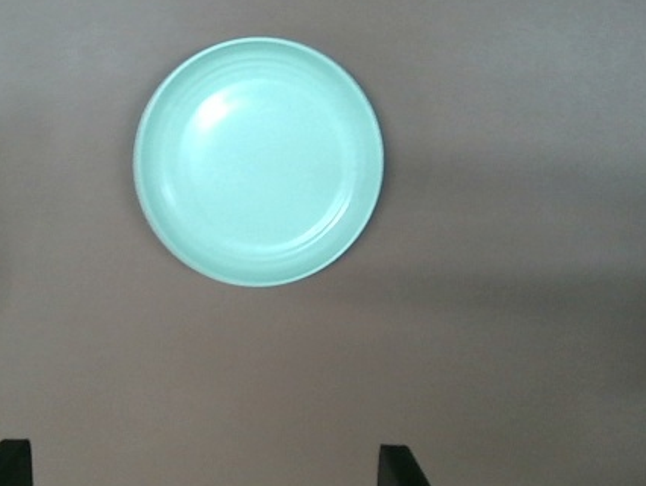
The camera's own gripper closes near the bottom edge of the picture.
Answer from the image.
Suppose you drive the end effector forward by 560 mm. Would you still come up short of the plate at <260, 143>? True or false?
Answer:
False
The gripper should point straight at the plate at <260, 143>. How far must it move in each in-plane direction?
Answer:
24 mm right and 126 mm up to line up with the plate at <260, 143>.
